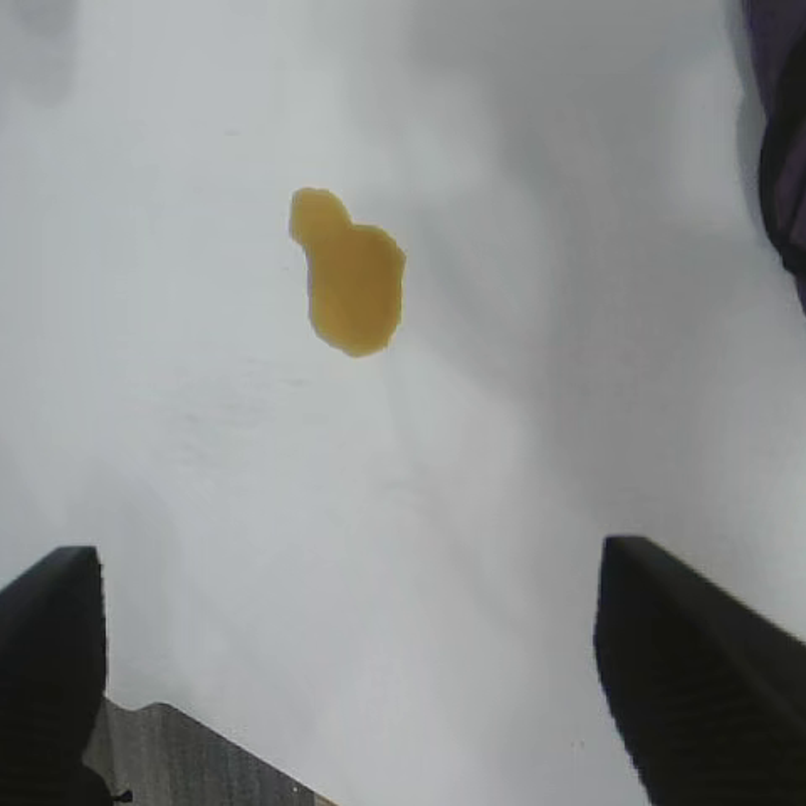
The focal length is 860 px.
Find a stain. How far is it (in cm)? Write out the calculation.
Location: (353, 259)
Endpoints: (337, 197), (372, 351)
Span in pixels = √((372 - 337)² + (351 - 197)²) = 158 px
Physical span ≈ 6.7 cm
Depth = focal length × physical span / span in pixels = 860 × 6.7 / 158 = 36.5 cm
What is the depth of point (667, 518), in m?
0.29
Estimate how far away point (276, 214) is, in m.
0.39
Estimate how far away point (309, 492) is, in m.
0.40
